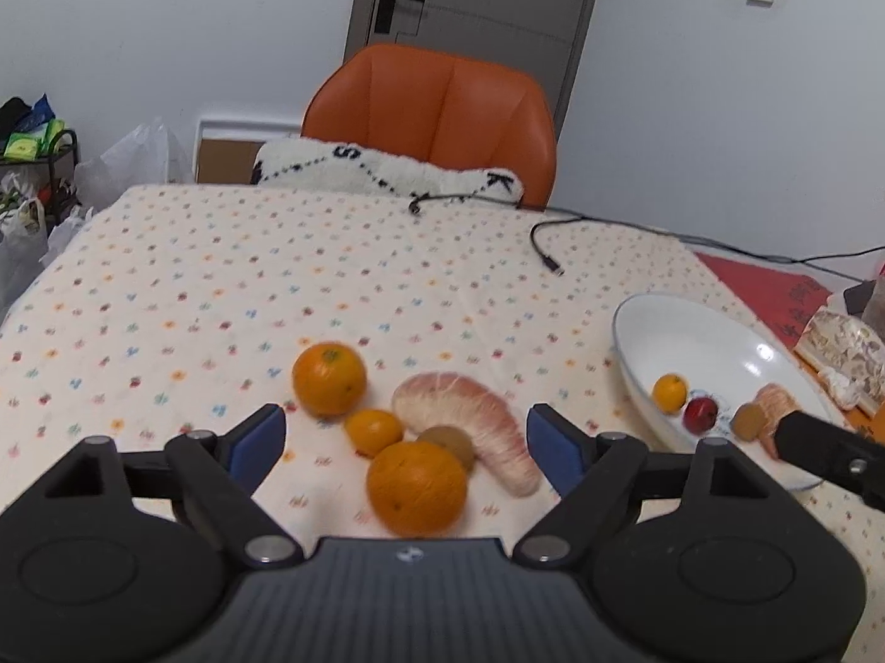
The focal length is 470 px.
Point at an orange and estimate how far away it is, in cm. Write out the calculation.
Pixel: (414, 483)
Edges: (366, 490), (467, 490)
Size in pixels = 467 - 366 = 101 px
Real size ~ 4.1 cm
Distance = focal length * real size / size in pixels = 470 * 4.1 / 101 = 19.1 cm
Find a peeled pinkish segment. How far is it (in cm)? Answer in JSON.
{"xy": [439, 397], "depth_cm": 24.3}
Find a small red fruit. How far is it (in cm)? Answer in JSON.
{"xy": [702, 409], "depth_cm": 25.3}
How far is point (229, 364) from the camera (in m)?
0.255
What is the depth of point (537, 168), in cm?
79.5
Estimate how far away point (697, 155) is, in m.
1.070
